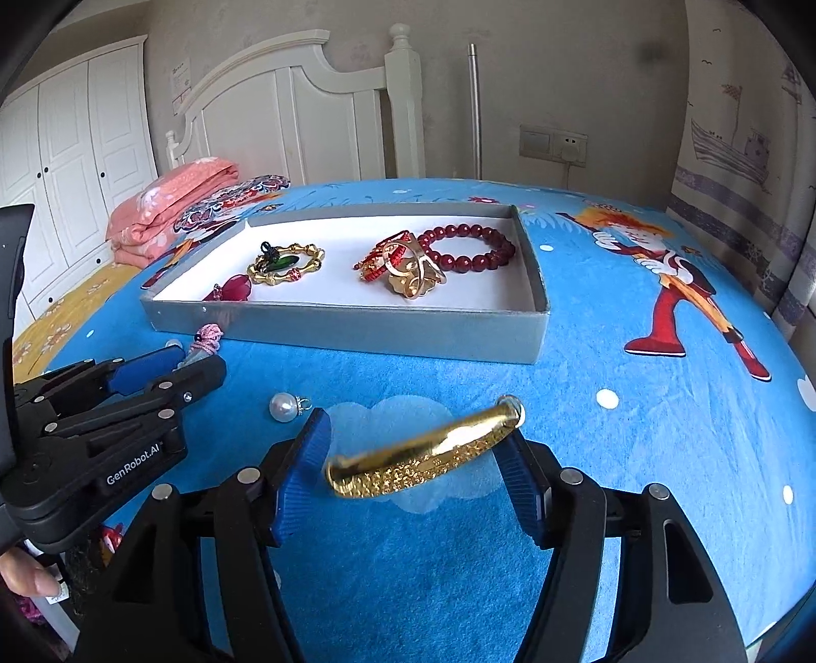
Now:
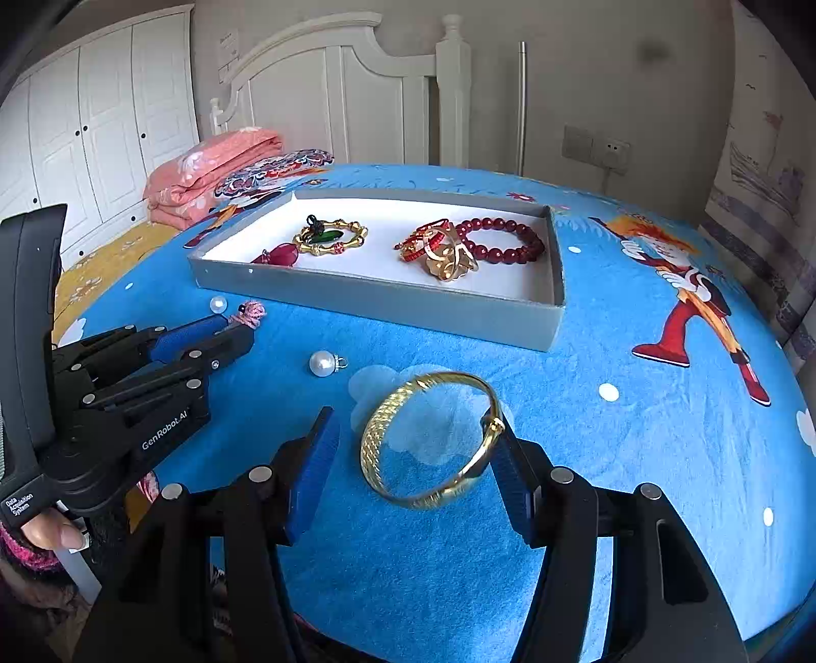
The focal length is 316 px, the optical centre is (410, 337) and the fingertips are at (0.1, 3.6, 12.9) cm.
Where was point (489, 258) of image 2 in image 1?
[457, 267]
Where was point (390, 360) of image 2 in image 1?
[358, 395]
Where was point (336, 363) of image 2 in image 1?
[298, 405]
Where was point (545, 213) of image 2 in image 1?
[511, 214]
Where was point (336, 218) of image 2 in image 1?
[291, 243]
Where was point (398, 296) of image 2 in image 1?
[361, 320]
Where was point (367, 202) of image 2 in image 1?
[323, 223]
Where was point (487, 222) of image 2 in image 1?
[450, 229]
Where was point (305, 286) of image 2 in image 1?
[261, 320]
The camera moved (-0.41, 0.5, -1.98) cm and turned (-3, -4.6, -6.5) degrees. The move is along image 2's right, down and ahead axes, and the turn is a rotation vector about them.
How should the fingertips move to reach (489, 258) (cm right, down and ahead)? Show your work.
Same point in image 1: (457, 267)
Lens distortion: small
Corrected for the turn = (457, 267) rotated by (3, 4.6, 6.5) degrees = (493, 256)
Disparity in x = 493 - 489 = 4 px, too small to triangulate
Depth by eye ≈ 23.2 cm
Right of the camera ≈ 6.1 cm
Down from the camera ≈ -6.1 cm
Offset = (right, down, depth) - fingertips = (6.1, -6.1, 23.2) - (0.1, 3.6, 12.9) = (6.0, -9.7, 10.3) cm
Between the fingers? no
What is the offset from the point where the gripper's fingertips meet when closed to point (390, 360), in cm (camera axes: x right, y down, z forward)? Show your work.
Same point in image 1: (358, 395)
Lens distortion: small
Corrected for the turn = (358, 395) rotated by (3, 4.6, 6.5) degrees = (379, 373)
Disparity in y = 373 - 360 = 13 px
Pixels from centre = 373 - 337 = 36 px
Depth = (focal length × move down - pixels from centre × move ahead) / disparity = (316 × 0.5 - 36 × (-1.98)) / 13 = (158 - (-71.28)) / 13 = 229.28 / 13 = 17.6 cm
Right of the camera = (x - centre x) × depth / focal length = (390 - 410) × 17.6 / 316 = -1.1 cm
Down from the camera = (y - centre y) × depth / focal length = (360 - 337) × 17.6 / 316 = 1.3 cm
Offset = (right, down, depth) - fingertips = (-1.1, 1.3, 17.6) - (0.1, 3.6, 12.9) = (-1.2, -2.3, 4.7) cm
Between the fingers? no
